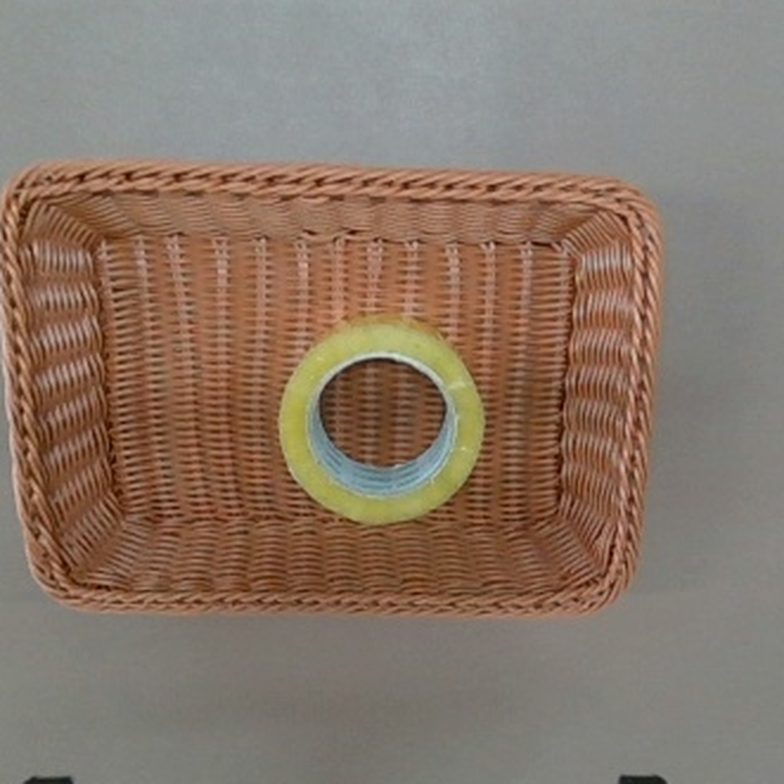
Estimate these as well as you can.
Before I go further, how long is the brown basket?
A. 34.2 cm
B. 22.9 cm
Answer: A.
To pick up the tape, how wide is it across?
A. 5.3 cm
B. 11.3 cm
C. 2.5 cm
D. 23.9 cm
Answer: B.
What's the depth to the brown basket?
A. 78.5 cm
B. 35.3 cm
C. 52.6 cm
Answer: C.
